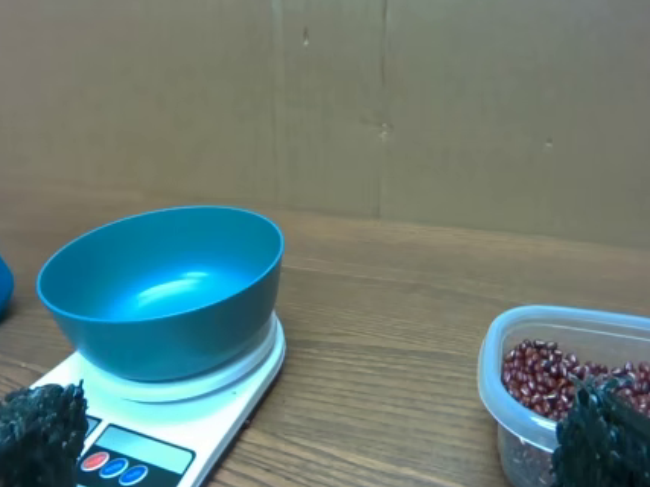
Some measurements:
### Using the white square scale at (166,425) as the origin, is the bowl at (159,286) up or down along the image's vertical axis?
up

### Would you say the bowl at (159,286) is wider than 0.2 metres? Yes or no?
no

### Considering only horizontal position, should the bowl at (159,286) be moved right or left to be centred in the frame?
right

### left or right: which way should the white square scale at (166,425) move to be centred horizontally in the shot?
right

